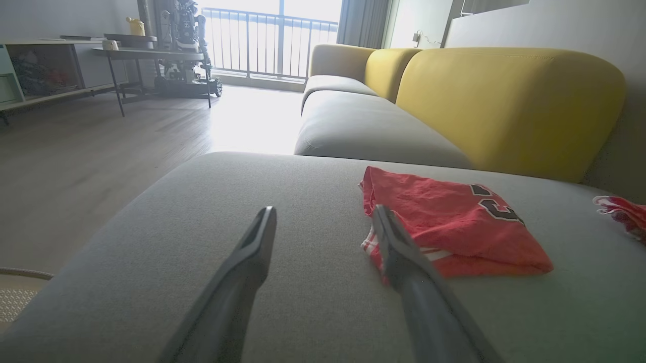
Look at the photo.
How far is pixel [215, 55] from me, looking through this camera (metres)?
~3.434 metres

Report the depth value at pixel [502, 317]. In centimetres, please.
~23.8 centimetres

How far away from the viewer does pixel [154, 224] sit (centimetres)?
~31.6 centimetres

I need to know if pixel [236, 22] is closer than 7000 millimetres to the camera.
yep

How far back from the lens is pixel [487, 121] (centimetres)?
~74.9 centimetres

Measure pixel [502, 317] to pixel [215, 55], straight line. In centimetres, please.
~404.4 centimetres

